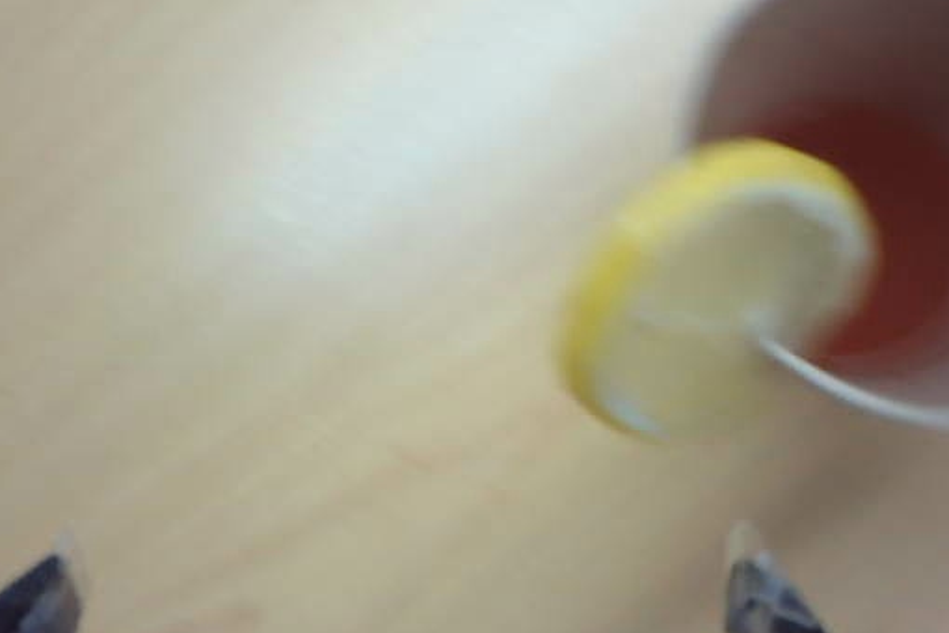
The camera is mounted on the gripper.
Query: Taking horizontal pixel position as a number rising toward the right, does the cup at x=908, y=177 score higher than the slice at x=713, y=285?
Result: yes
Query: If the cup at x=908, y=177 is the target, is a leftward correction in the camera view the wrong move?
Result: yes
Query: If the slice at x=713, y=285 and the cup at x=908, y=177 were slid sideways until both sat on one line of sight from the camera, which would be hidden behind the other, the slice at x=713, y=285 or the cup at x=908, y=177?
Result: the cup
